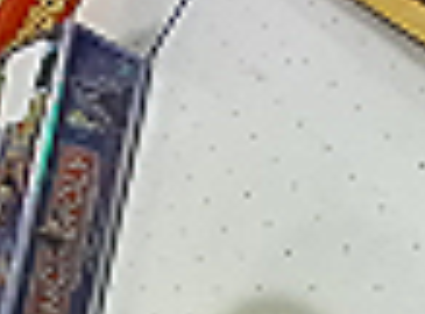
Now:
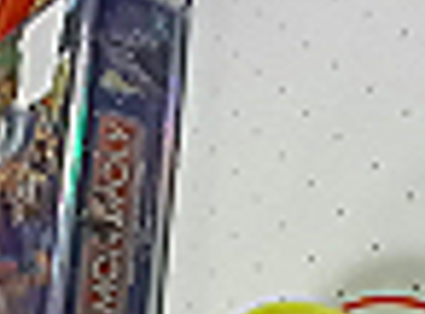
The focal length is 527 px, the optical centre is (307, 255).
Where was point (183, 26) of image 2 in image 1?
[147, 73]
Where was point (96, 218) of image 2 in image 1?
[50, 233]
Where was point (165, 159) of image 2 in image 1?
[117, 187]
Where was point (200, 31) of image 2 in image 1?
[159, 80]
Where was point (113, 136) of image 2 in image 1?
[73, 165]
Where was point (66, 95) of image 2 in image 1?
[37, 126]
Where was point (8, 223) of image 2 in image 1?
out of view
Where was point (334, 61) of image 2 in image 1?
[252, 132]
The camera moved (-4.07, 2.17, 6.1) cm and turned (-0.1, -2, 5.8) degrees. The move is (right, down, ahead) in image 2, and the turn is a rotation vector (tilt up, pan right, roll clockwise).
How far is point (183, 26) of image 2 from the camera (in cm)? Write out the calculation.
Same point in image 1: (147, 73)
Lens distortion: small
Without the rotation = (147, 73) rotated by (0.1, 2, -5.8) degrees = (149, 90)
Disparity in y = 90 - 26 = 64 px
Pixels from centre = 90 - 255 = -165 px
Depth = (focal length × move down - pixels from centre × move ahead) / disparity = (527 × 2.17 - (-165) × 6.1) / 64 = (1143.59 - (-1006.5)) / 64 = 2150.09 / 64 = 33.6 cm
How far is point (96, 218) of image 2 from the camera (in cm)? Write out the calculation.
Same point in image 1: (50, 233)
Lens distortion: small
Without the rotation = (50, 233) rotated by (0.1, 2, -5.8) degrees = (71, 257)
Disparity in y = 257 - 218 = 39 px
Pixels from centre = 257 - 255 = 2 px
Depth = (focal length × move down - pixels from centre × move ahead) / disparity = (527 × 2.17 - 2 × 6.1) / 39 = (1143.59 - 12.2) / 39 = 1131.39 / 39 = 29.0 cm
